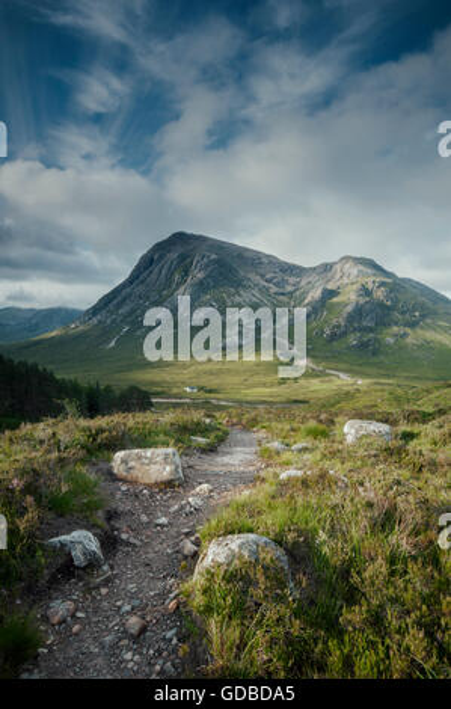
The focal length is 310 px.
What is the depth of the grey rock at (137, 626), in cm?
388.7
